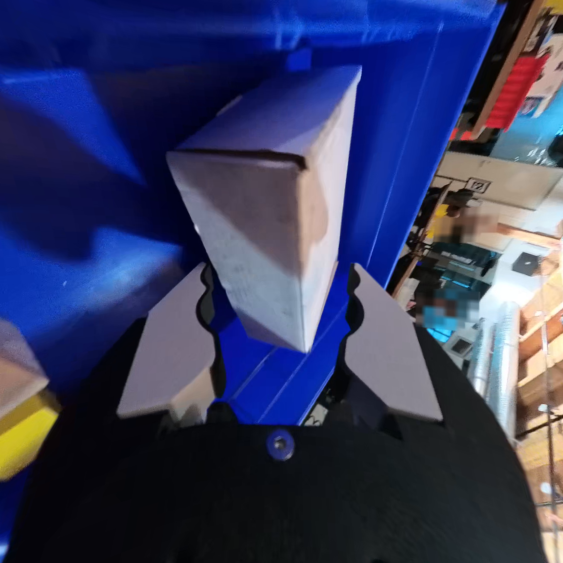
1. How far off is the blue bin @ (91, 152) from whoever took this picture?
96 millimeters
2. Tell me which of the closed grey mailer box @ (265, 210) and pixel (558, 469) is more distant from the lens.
Pixel (558, 469)
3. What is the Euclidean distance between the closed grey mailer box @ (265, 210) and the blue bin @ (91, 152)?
76 millimeters
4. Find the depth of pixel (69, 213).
99 millimeters
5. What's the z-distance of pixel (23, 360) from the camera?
78 millimeters
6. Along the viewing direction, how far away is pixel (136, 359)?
72 millimeters
